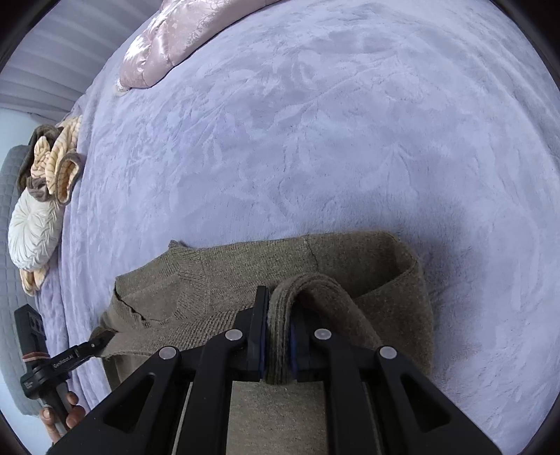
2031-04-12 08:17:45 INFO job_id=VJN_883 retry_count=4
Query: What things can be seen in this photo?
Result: Cloth items, a covered surface, robot grippers
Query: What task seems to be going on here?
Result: A robot seems to be handling or folding a piece of clothing.
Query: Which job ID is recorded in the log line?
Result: VJN_883
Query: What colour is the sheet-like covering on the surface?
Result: It is a pale lavender-blue.
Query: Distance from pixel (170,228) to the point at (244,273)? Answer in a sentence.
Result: In the real scene, the point at (244,273) and pixel (170,228) are separated by 9.9 cm, point to point.
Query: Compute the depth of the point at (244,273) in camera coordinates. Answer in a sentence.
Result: From the viewpoint of this photo, the point at (244,273) is 12.9 cm away.
